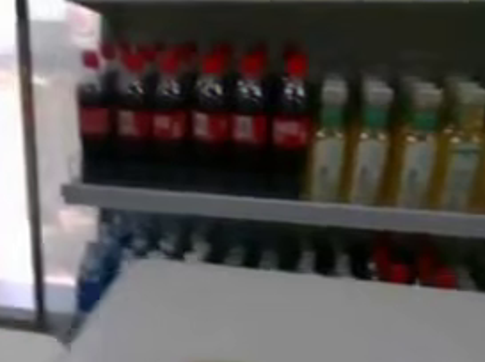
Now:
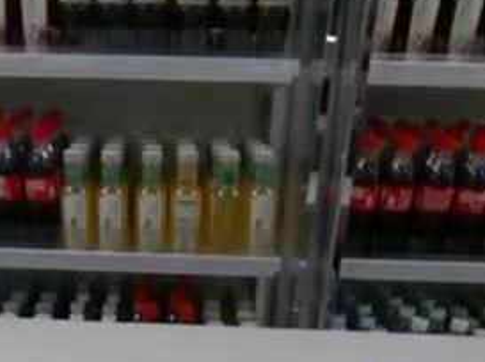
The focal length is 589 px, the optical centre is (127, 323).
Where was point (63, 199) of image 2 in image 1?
[314, 144]
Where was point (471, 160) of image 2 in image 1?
out of view
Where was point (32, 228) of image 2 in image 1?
[275, 175]
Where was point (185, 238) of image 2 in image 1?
[456, 194]
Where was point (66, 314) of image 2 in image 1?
[291, 273]
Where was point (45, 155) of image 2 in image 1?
[301, 93]
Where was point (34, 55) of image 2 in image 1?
out of view
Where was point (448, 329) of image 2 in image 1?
out of view
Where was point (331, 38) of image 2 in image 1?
out of view
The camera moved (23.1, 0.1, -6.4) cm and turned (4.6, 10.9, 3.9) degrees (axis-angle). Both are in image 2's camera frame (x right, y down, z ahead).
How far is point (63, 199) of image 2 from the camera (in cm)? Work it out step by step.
In image 1: (314, 144)
Lens distortion: small
With the camera's turn undone = (314, 144) rotated by (-4.6, -10.9, -3.9) degrees = (184, 193)
Parallax in x = 184 - 63 = 121 px
Pixels from centre = 184 - 127 = 57 px
Depth = (focal length * move right - pixels from centre * move ahead) / parallax = (589 * 23.1 - 57 * (-6.4)) / 121 = (13605.9 - (-364.8)) / 121 = 13970.7 / 121 = 115.5 cm
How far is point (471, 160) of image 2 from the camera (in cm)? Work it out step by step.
In image 1: out of view, so can't triangulate
Depth ≈ 109.6 cm
